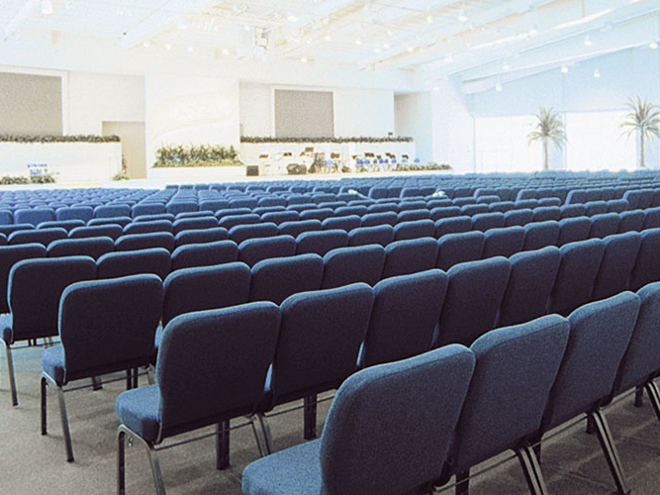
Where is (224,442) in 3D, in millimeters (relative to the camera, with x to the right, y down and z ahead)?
(-471, 864, 2765)

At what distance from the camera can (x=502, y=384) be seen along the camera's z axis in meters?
1.96

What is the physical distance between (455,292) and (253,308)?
1.16 m

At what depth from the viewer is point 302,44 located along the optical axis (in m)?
23.1

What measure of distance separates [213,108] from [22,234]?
21335 millimetres

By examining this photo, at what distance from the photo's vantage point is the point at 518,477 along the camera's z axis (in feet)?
8.87

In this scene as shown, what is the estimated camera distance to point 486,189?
10886 mm

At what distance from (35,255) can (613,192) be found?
8.51 metres

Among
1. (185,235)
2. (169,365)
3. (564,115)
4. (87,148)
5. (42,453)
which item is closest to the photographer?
(169,365)

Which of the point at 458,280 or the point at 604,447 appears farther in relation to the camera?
the point at 458,280

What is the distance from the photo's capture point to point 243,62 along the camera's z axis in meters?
25.7

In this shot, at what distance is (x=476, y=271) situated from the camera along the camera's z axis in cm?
311

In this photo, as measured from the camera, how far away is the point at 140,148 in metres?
25.3

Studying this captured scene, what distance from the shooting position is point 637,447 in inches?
117

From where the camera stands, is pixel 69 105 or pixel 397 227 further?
pixel 69 105

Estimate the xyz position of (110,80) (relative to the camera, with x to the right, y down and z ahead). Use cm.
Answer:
(-841, -638, 2372)

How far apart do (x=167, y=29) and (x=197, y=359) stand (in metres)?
20.5

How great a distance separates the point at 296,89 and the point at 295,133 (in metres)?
1.94

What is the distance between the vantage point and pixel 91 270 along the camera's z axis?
140 inches

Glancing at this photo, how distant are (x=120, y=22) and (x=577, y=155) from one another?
19.3 metres

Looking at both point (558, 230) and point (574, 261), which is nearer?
point (574, 261)

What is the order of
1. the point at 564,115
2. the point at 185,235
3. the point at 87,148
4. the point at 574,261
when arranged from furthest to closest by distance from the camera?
the point at 564,115
the point at 87,148
the point at 185,235
the point at 574,261

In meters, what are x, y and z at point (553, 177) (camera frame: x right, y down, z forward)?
(5.98, -1.87, 16.88)
